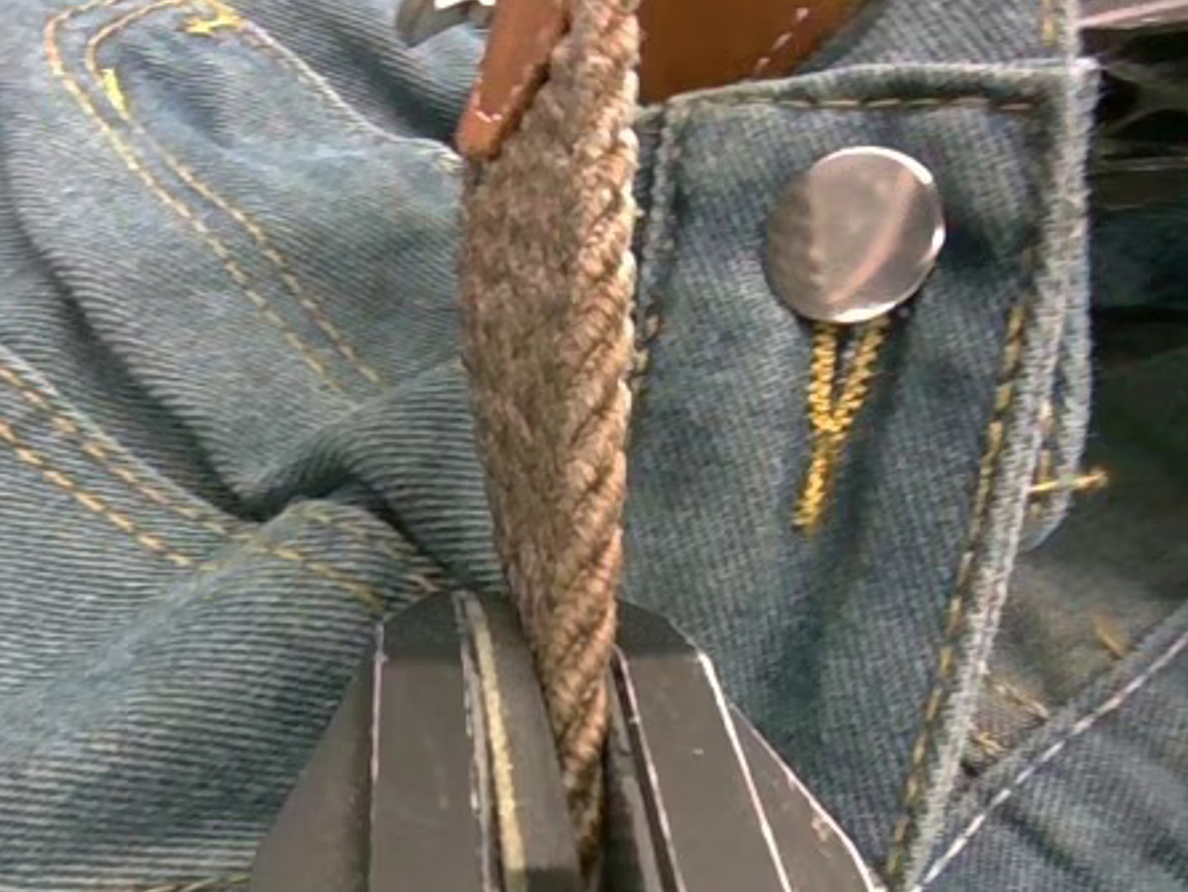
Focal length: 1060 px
| width across the metal button at <856, 222> (centimetres) | 1.5 |
| lens-to-metal button at <856, 222> distance (centimetres) | 9.2 |
